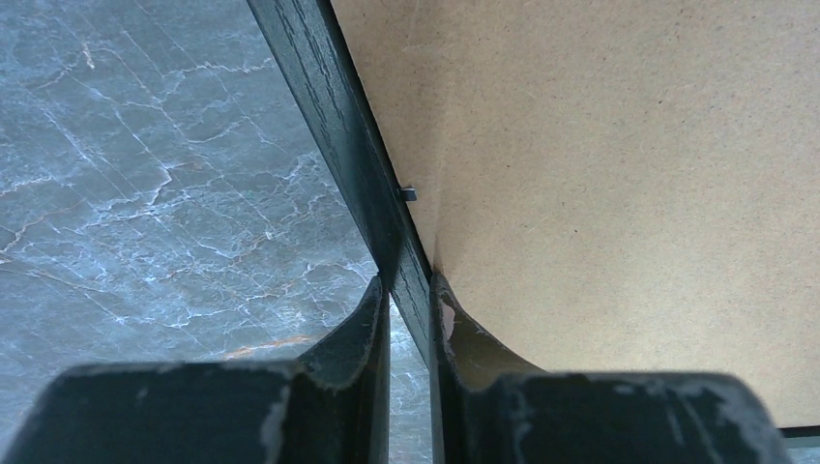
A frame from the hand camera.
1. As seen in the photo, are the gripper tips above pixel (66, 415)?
yes
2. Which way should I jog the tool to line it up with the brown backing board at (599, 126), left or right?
right
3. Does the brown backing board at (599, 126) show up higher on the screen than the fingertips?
yes
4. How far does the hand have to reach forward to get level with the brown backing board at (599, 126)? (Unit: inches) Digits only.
0.6
